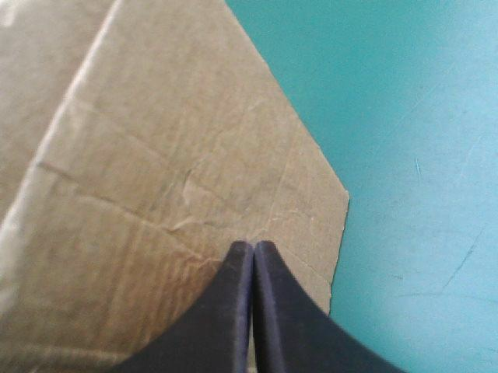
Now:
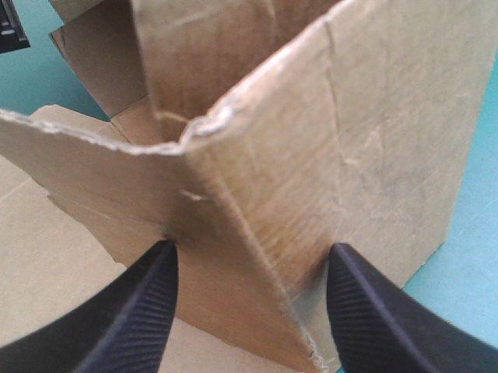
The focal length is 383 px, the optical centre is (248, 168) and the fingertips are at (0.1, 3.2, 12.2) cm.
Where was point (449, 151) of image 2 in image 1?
[285, 144]
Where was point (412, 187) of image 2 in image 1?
[274, 190]
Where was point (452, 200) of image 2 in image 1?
[326, 169]
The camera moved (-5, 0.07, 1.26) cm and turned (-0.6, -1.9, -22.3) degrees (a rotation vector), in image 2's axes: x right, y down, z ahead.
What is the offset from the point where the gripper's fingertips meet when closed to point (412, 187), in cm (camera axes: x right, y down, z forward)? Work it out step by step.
Match in image 1: (274, 190)
Lens distortion: small
With the camera's turn undone = (274, 190) rotated by (0.6, 1.9, 22.3) degrees = (277, 197)
Disparity in x = 277 - 412 = -135 px
Pixels from centre = 277 - 248 = 29 px
Depth = (focal length * move right - pixels from centre * move ahead) / disparity = (383 * (-5) - 29 * 1.26) / (-135) = (-1915 - 36.54) / (-135) = -1951.54 / (-135) = 14.5 cm
Right of the camera = (x - centre x) * depth / focal length = (412 - 248) * 14.5 / 383 = 6.2 cm
Down from the camera = (y - centre y) * depth / focal length = (187 - 168) * 14.5 / 383 = 0.7 cm
Offset = (right, down, depth) - fingertips = (6.2, 0.7, 14.5) - (0.1, 3.2, 12.2) = (6.1, -2.5, 2.3) cm
Is that point where the fingertips would close? no
